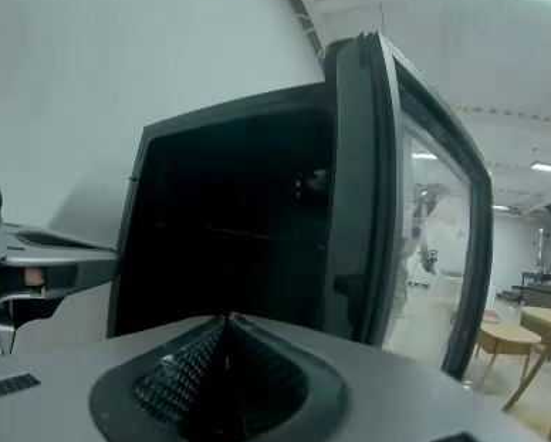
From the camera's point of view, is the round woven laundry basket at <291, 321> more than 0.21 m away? not in view
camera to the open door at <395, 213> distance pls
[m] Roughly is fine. 0.14 m
